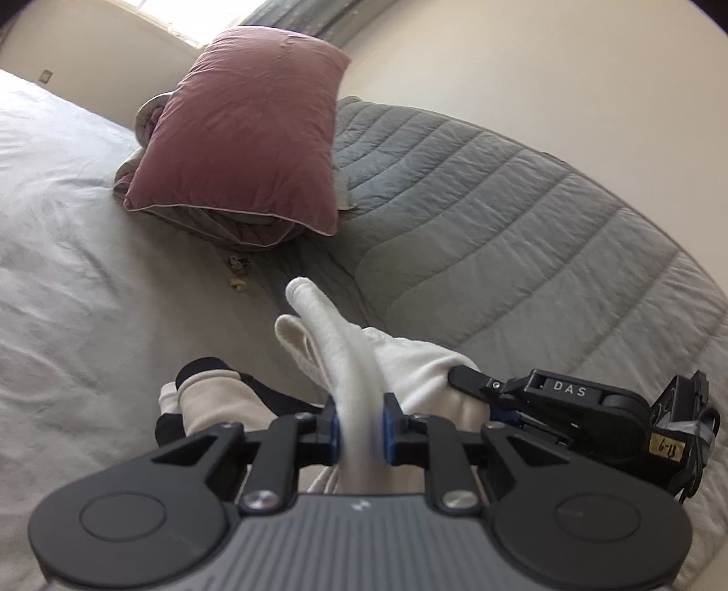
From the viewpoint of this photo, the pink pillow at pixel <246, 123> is 0.492 m away.
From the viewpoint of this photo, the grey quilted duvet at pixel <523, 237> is 0.555 m away.
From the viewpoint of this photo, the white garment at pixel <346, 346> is 0.161 m away.
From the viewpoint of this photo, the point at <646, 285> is 0.402 m away.
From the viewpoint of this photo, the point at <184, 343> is 0.425 m away.
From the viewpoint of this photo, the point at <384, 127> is 0.953 m away.
